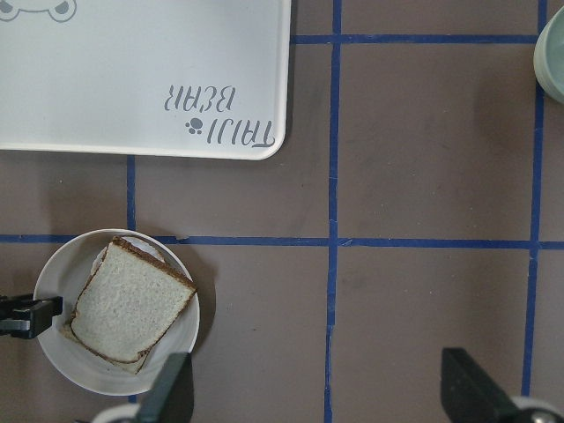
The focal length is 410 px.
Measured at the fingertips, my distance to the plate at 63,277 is 43.6 cm.
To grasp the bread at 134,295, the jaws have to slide left.
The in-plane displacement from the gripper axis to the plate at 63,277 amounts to 27.9 cm to the left and 5.9 cm down.
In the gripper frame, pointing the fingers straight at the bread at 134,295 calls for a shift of 18.0 cm to the left and 6.9 cm down.
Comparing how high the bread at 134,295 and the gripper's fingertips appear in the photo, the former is higher.
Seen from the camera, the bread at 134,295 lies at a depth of 46.0 cm.
